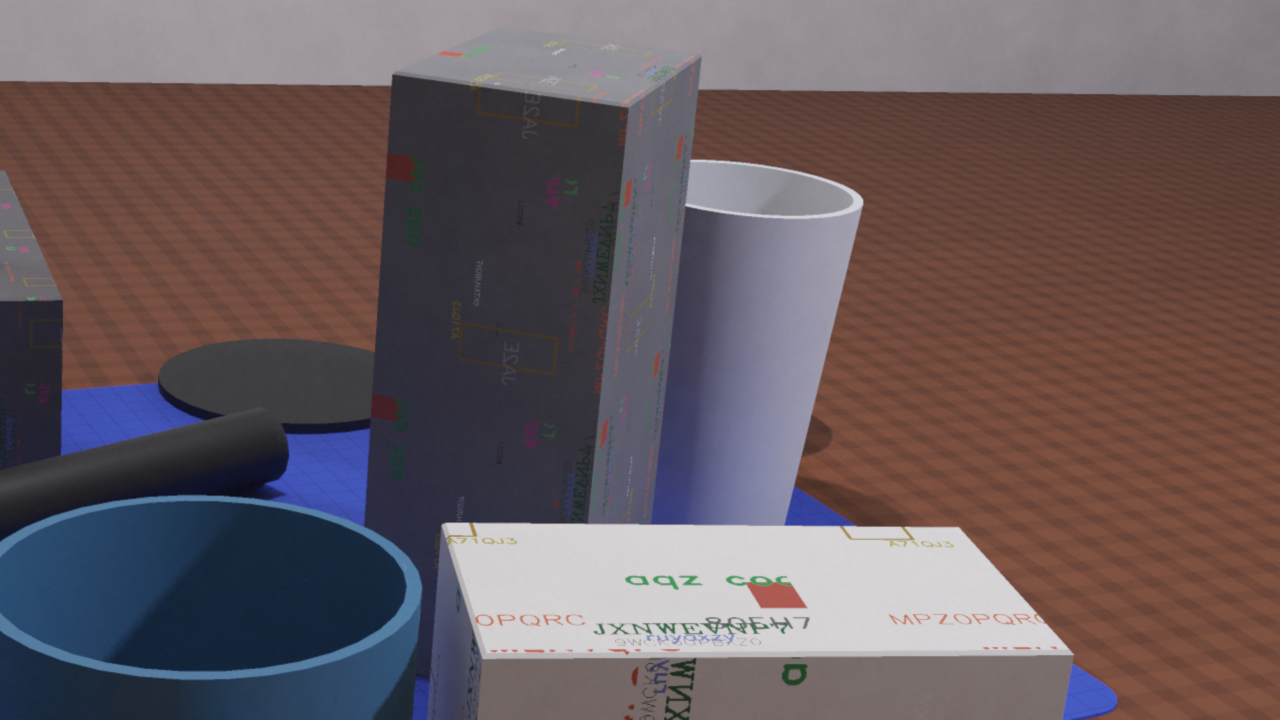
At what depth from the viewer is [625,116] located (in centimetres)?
48.7

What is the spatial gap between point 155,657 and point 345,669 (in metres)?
0.088

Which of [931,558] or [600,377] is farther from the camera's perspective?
[600,377]

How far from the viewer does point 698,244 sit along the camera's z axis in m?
0.613

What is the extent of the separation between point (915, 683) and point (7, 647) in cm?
17.4

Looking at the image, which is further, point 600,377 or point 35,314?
point 35,314

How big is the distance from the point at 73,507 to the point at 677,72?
219 mm

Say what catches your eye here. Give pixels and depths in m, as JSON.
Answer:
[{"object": "coaster", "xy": [275, 383], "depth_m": 0.745}]

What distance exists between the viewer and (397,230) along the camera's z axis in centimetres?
50.9

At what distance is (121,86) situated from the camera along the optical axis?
1.264m

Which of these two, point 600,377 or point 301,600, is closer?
point 301,600

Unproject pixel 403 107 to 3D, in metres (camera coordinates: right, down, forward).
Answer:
(-0.059, -0.062, 0.499)

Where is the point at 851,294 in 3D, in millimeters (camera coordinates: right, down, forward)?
(101, -31, 965)

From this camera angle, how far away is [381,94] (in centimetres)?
132.4

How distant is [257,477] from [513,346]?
0.167 m

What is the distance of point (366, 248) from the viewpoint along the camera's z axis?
95.6cm

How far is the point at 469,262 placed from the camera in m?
0.507

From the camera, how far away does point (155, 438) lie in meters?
0.621
